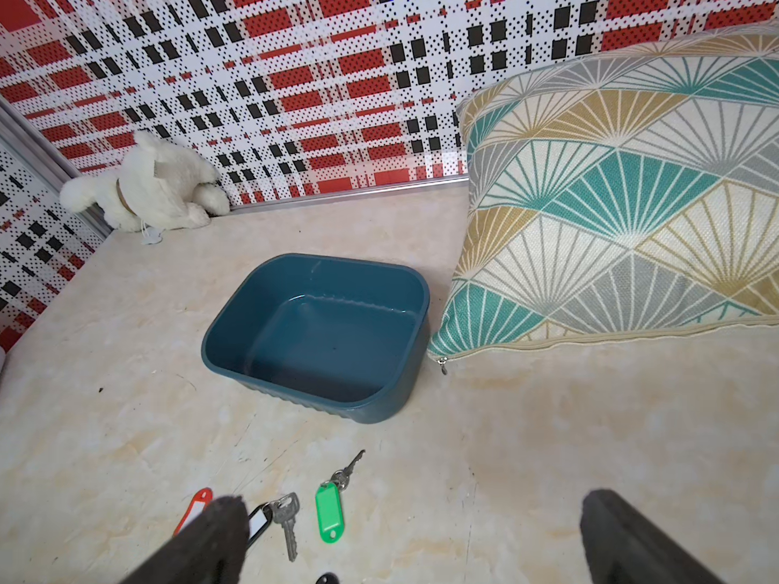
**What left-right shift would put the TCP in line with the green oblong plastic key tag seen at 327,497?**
left by 0.08 metres

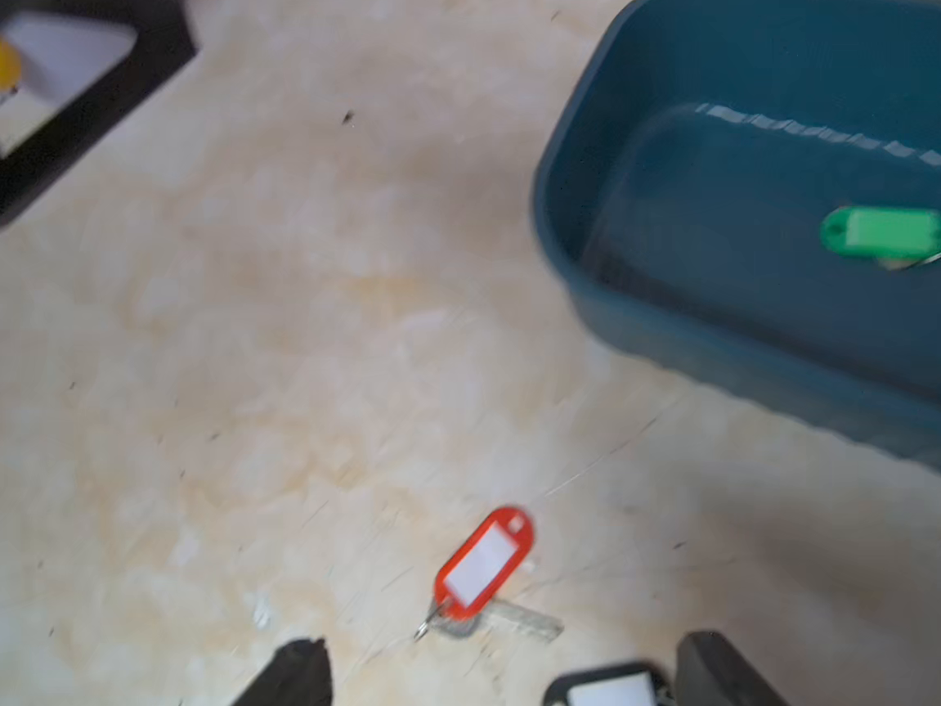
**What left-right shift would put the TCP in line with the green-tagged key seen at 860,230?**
right by 0.16 metres

